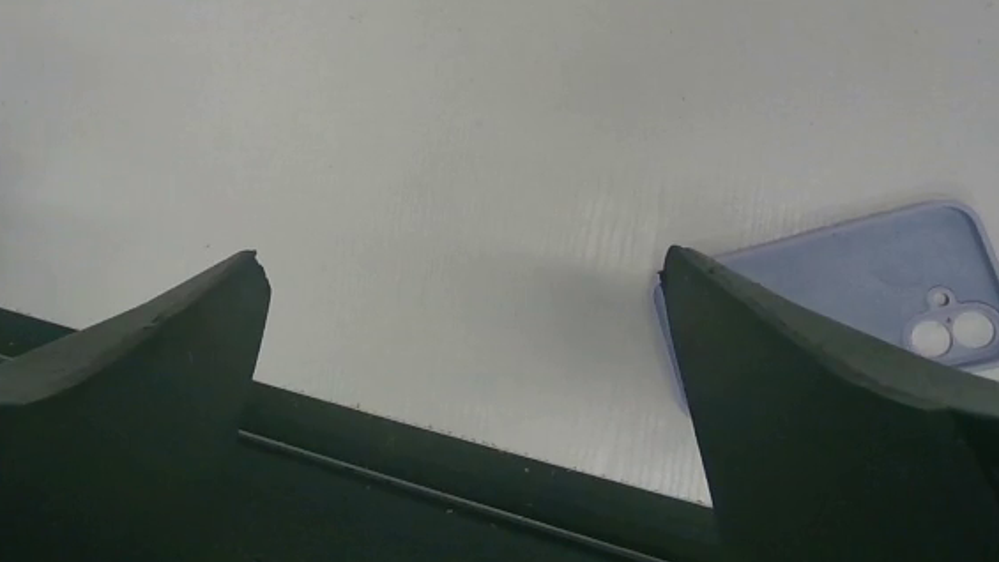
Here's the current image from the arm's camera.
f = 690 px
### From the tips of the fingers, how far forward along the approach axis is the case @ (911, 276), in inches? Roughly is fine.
Roughly 3 in.

